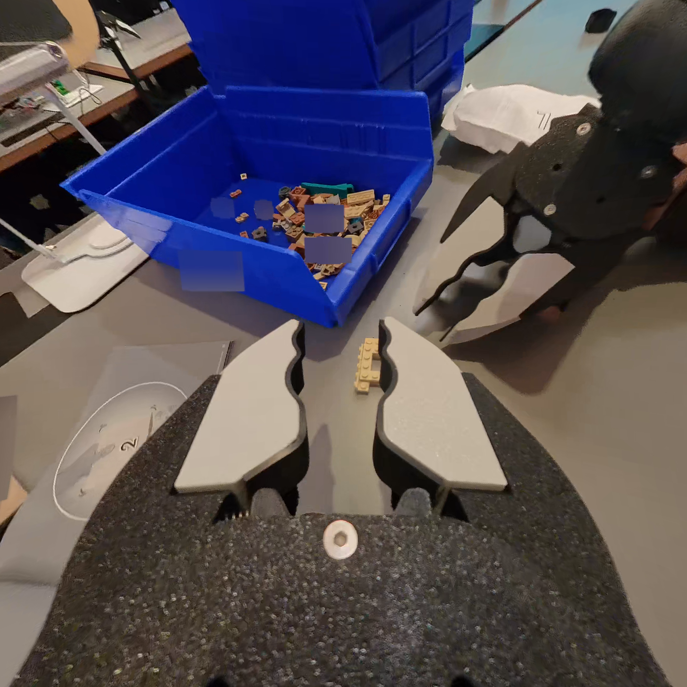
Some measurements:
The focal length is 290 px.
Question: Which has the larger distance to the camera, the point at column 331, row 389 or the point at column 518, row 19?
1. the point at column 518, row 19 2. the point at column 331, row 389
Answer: 1

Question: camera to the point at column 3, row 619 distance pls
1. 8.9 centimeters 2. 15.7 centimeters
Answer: 2

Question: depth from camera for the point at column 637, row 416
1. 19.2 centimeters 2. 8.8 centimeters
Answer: 1

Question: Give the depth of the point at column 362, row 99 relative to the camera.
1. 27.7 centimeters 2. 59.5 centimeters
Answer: 1

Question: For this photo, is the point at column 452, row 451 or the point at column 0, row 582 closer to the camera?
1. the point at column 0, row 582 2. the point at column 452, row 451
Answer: 2

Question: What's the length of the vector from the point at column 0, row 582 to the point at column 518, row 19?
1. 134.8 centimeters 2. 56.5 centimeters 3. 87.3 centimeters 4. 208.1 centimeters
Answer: 1

